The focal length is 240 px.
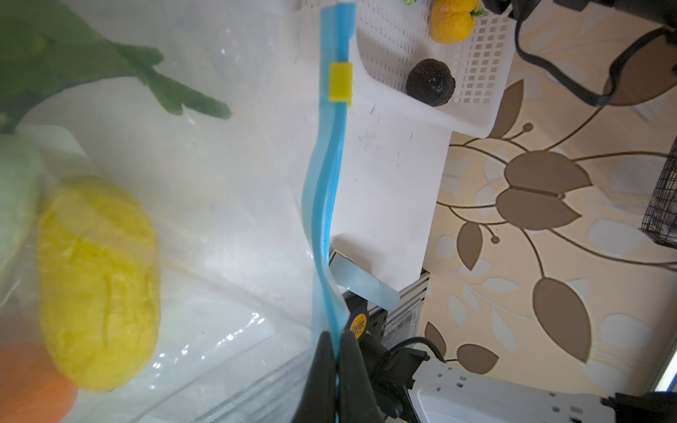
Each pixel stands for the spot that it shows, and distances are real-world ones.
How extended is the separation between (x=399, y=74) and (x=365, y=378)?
1.186 feet

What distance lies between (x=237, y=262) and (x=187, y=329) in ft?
0.232

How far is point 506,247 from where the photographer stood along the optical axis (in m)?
0.528

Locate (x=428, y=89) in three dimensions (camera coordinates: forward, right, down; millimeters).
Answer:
(319, 123, -154)

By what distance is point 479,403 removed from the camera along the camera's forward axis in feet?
0.815

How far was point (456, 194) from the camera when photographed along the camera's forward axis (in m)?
0.590

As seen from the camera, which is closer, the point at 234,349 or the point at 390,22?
the point at 234,349

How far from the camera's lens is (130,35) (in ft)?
0.491

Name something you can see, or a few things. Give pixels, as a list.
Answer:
- yellow slider (340, 81)

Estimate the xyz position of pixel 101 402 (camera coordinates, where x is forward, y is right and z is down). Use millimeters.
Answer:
(189, -191, 144)

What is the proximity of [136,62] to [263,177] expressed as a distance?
11.9 cm

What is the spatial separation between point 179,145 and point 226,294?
0.470 feet

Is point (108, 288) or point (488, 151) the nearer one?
point (108, 288)

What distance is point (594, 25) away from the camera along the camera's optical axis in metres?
0.407

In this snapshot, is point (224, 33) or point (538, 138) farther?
point (538, 138)

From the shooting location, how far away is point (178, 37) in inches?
6.57

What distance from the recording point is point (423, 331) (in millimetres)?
683

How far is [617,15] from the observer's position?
38.9 cm
